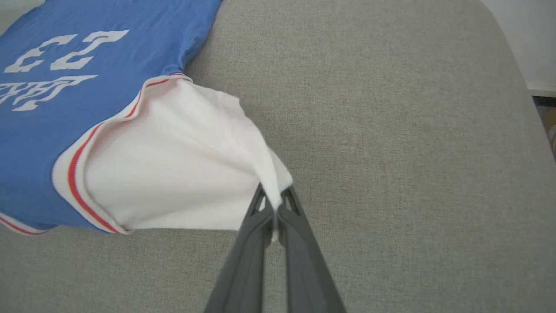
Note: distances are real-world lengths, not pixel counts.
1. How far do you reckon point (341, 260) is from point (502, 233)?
5.3 inches
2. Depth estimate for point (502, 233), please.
6.5 inches
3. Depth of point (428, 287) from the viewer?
6.2 inches
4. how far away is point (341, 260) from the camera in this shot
6.5 inches
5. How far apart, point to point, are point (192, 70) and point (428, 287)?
11.8 inches
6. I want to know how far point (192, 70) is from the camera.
9.5 inches
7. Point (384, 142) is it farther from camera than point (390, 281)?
yes
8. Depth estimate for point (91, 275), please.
7.0 inches
